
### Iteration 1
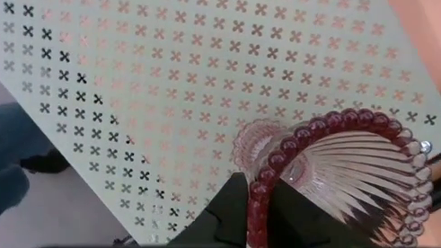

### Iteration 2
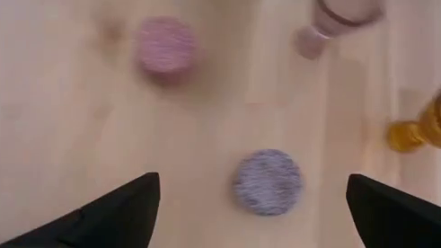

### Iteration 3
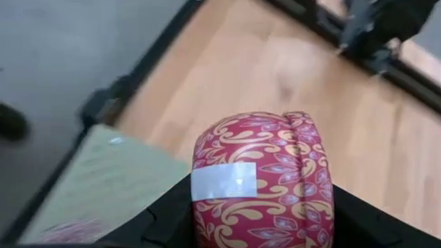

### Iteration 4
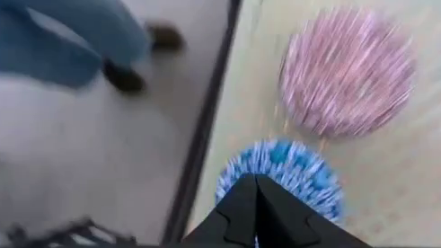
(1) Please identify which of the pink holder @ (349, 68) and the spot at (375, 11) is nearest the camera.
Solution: The pink holder @ (349, 68)
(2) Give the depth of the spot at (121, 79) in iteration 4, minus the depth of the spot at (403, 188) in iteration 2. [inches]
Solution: 34.4 inches
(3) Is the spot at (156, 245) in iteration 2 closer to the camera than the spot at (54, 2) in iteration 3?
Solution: Yes
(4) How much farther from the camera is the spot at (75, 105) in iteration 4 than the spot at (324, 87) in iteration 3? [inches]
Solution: 27.9 inches
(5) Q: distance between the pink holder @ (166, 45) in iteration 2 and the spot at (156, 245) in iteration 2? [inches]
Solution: 7.6 inches
